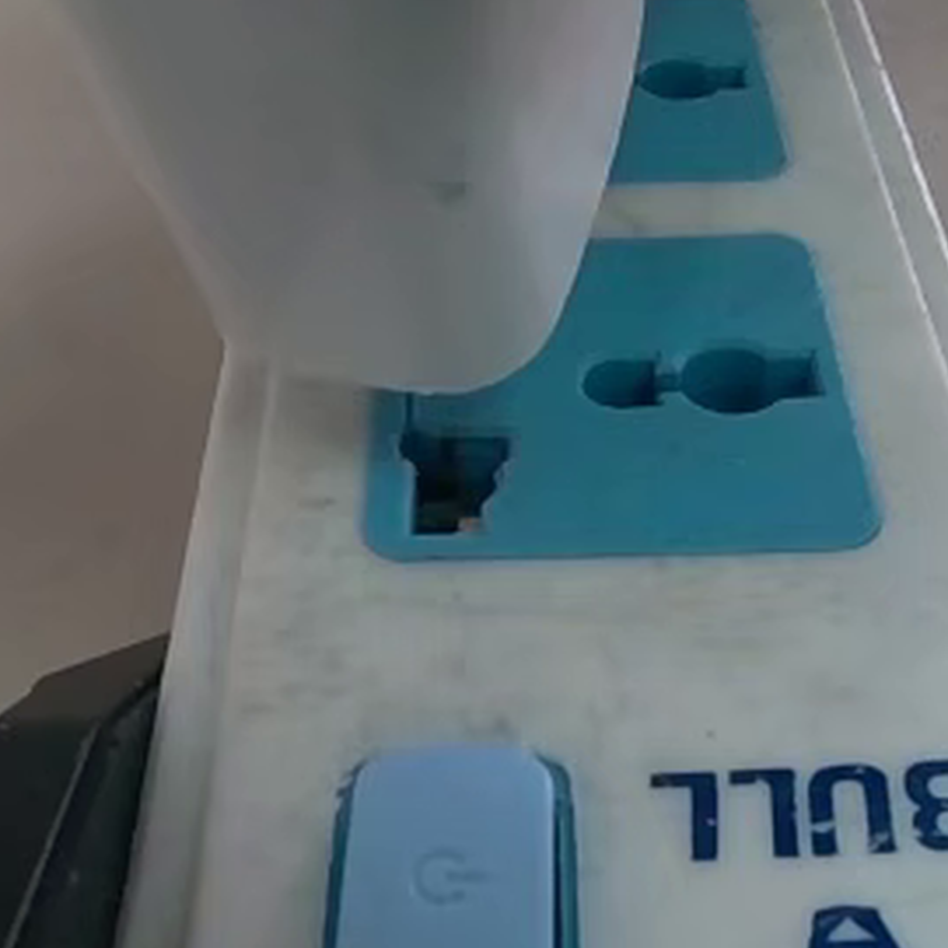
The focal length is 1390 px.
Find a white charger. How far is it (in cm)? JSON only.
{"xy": [344, 68], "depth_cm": 6.6}
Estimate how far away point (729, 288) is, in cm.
10.1
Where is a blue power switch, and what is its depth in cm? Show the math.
Pixel: (449, 921)
Opposite edges: (330, 920), (557, 920)
Size in the image = 557 - 330 = 227 px
Actual size ≈ 1.1 cm
Depth = focal length · actual size / size in the image = 1390 · 1.1 / 227 = 6.7 cm
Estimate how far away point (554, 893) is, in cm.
7.0
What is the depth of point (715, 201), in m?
0.106
